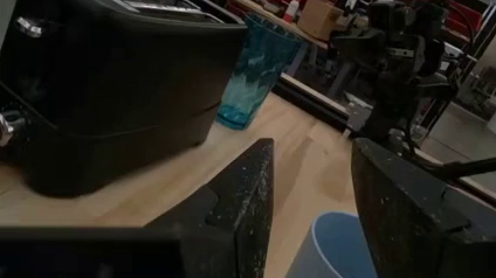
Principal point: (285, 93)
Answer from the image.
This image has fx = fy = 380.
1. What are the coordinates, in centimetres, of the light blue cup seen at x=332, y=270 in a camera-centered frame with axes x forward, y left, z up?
(22.1, -2.8, -10.4)
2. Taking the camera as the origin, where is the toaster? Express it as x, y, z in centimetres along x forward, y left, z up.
(28.2, 12.9, 1.5)
